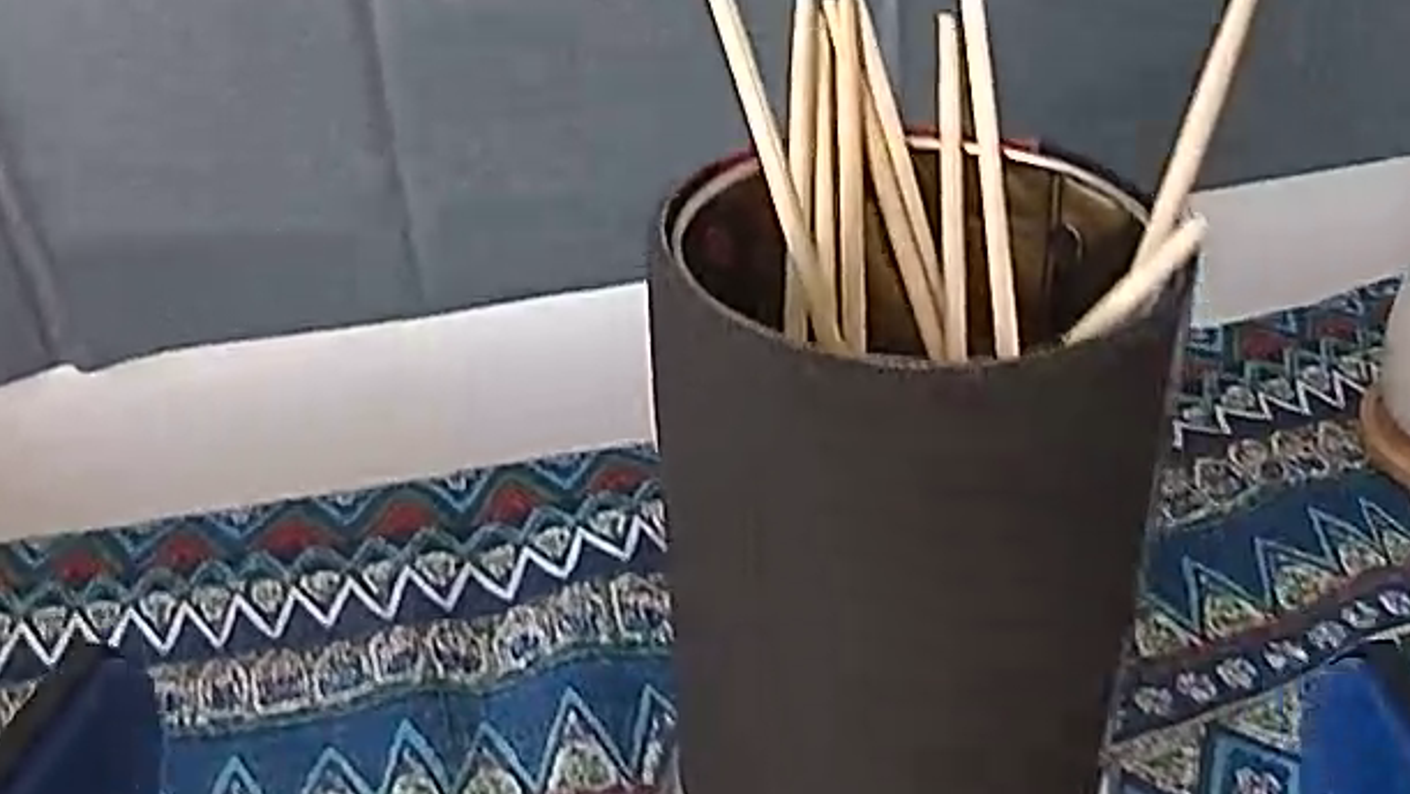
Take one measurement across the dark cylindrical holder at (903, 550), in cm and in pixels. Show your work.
Physical size ≈ 9.4 cm
Opposite edges: (670, 571), (1140, 559)
Size in the image = √((1140 − 670)² + (571 − 559)²) = 470 px
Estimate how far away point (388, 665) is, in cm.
38.9
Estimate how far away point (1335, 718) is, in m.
0.10
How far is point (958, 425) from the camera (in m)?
0.23
